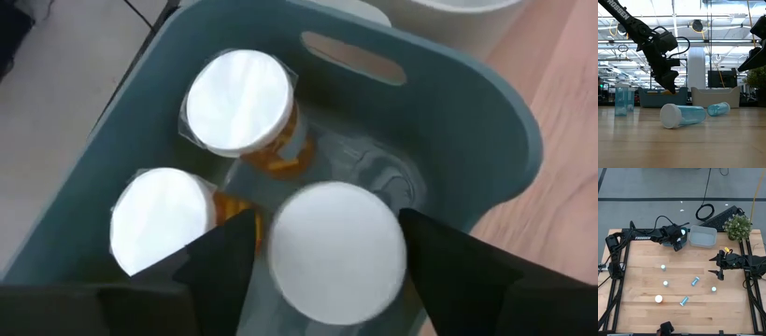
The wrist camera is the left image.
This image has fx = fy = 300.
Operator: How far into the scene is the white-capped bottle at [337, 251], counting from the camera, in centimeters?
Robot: Roughly 9.6 cm.
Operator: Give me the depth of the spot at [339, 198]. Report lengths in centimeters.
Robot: Roughly 10.0 cm.
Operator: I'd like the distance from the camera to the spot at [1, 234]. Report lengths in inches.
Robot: Roughly 52.6 in.
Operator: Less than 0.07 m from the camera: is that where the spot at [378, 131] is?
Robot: Nope.
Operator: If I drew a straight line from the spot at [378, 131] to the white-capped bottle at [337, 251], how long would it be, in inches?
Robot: Roughly 3.4 in.
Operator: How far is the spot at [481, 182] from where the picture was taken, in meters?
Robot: Roughly 0.103 m.
